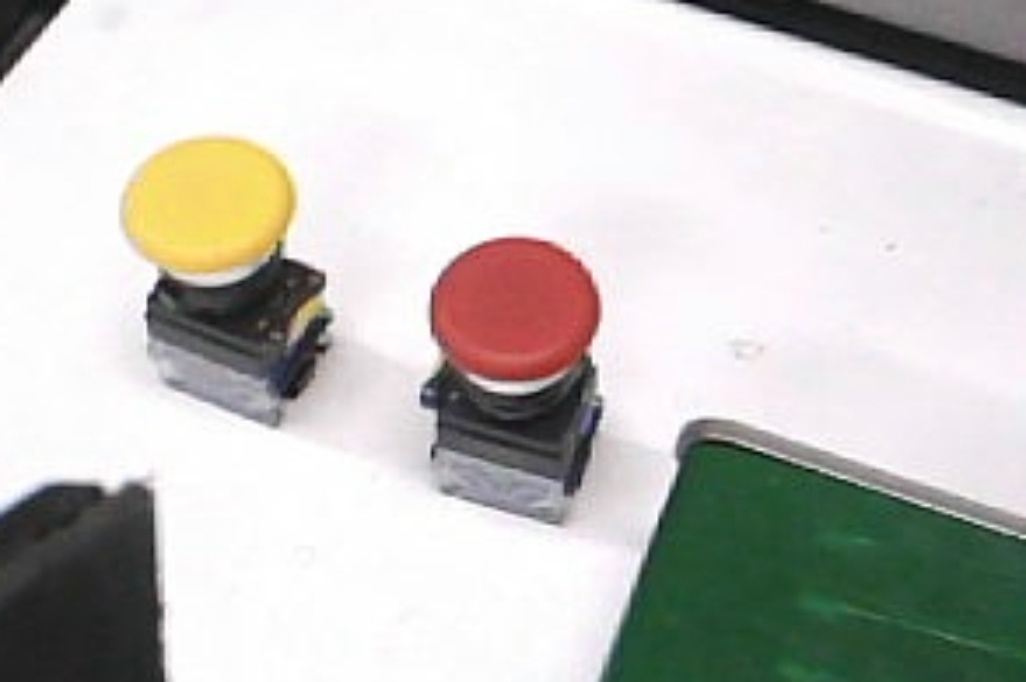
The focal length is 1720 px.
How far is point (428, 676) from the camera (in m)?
0.409
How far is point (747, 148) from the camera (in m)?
0.518
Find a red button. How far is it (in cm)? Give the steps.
Location: (513, 299)
Endpoints: (432, 311), (600, 311)
Apparent span = 600 − 432 = 168 px
Physical span ≈ 3.7 cm
Distance from the camera = focal length × physical span / apparent span = 1720 × 3.7 / 168 = 37.9 cm
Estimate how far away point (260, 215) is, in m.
0.395
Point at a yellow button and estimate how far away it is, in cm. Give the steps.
Location: (211, 204)
Endpoints: (124, 206), (292, 206)
Apparent span = 292 − 124 = 168 px
Physical span ≈ 3.7 cm
Distance from the camera = focal length × physical span / apparent span = 1720 × 3.7 / 168 = 37.9 cm
